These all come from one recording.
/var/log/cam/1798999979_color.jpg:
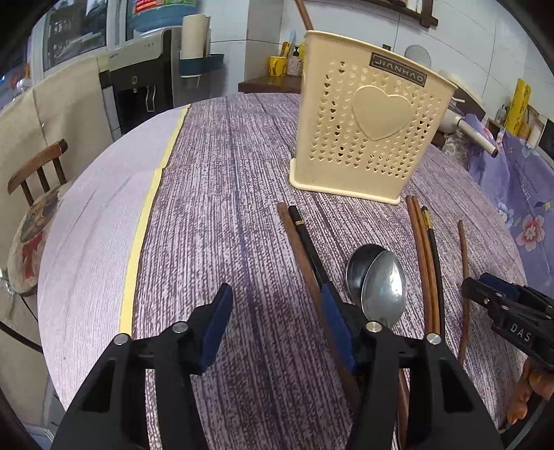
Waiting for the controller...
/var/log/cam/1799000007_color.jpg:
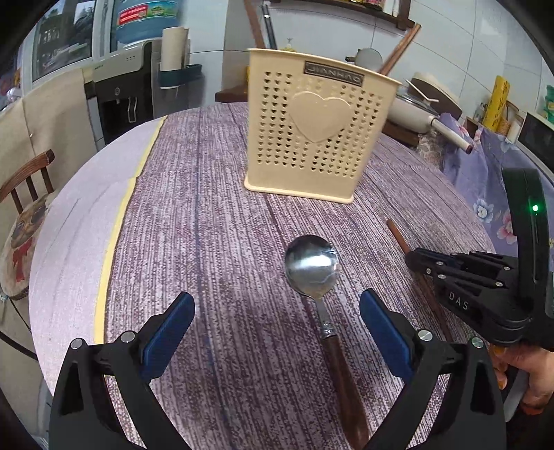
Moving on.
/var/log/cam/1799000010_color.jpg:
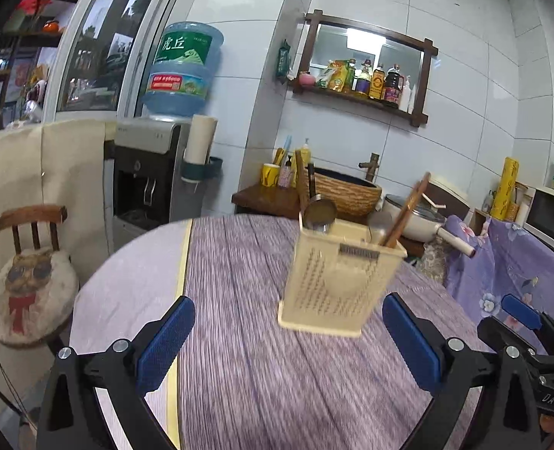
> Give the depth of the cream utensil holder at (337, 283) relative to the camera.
11.2 inches
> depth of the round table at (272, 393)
8.3 inches
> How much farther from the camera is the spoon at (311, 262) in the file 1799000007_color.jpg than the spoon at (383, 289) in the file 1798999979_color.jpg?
1.1 inches
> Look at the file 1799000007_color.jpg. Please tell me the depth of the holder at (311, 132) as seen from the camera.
7.2 inches
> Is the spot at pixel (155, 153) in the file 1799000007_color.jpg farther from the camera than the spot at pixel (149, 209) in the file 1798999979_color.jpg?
yes
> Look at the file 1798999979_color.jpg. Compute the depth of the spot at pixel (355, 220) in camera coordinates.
7.6 inches
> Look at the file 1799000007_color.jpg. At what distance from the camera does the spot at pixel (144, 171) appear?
9.8 inches
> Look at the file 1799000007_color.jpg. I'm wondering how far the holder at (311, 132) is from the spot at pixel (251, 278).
5.6 inches
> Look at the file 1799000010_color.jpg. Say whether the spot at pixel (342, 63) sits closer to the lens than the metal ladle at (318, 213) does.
no
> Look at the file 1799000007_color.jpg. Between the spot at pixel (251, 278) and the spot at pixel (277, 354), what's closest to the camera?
the spot at pixel (277, 354)
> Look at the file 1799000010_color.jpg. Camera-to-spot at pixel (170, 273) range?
14.6 inches
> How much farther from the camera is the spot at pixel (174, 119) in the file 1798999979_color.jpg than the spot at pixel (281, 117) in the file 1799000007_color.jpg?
6.2 inches
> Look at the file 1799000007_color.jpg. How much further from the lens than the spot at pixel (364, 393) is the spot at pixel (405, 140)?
20.5 inches
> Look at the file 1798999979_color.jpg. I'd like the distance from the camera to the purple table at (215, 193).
7.8 inches
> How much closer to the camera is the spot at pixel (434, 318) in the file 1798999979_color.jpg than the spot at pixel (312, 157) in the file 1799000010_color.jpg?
43.6 inches
